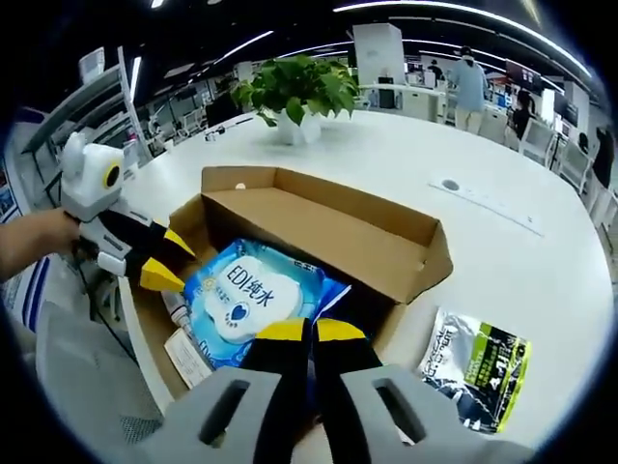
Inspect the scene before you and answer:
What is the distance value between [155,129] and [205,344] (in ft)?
20.878

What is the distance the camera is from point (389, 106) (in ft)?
12.421

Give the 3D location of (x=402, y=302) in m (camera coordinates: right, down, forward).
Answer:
(0.059, 0.047, 0.115)

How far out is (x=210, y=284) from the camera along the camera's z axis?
18.9cm

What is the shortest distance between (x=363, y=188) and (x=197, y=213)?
29.3cm

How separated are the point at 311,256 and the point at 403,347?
134 mm

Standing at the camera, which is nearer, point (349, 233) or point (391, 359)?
point (391, 359)

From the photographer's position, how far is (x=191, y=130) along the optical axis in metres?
4.156

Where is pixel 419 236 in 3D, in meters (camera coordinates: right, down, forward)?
(0.141, 0.010, 0.235)

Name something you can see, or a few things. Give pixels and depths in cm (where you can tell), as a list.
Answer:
- open cardboard shoe box [319,224]: 23.2 cm
- potted plant [290,92]: 44.8 cm
- table [502,251]
- green-and-black packet [478,362]

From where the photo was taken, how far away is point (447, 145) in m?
0.502

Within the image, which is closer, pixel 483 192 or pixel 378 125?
pixel 483 192

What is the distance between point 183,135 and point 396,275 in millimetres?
5774

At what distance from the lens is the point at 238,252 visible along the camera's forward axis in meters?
0.212

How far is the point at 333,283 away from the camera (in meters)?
0.132

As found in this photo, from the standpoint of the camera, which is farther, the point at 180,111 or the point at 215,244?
the point at 180,111

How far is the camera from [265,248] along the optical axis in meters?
0.192

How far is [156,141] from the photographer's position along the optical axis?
12.098 ft
